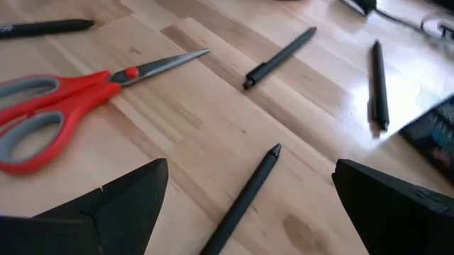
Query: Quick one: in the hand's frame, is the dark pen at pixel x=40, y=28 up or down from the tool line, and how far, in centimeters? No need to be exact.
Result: Up by 7 cm.
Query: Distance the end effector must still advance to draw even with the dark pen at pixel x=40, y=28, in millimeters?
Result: 133 mm.
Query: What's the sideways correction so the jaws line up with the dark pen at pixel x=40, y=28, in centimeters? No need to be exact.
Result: Left by 19 cm.
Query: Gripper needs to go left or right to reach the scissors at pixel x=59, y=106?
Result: Left.
